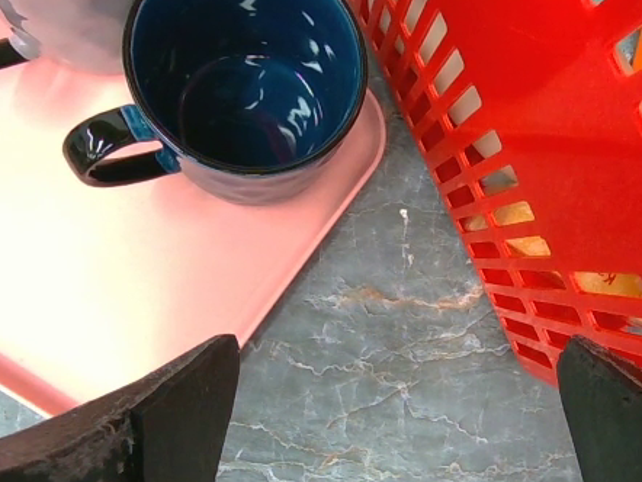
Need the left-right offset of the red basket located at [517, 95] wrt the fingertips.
1.6 in to the right
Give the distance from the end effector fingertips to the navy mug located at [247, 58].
Around 7.9 in
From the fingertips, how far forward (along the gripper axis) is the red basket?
Around 3.2 in
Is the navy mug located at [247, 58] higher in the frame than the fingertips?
Yes
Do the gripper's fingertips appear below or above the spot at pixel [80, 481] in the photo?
Above
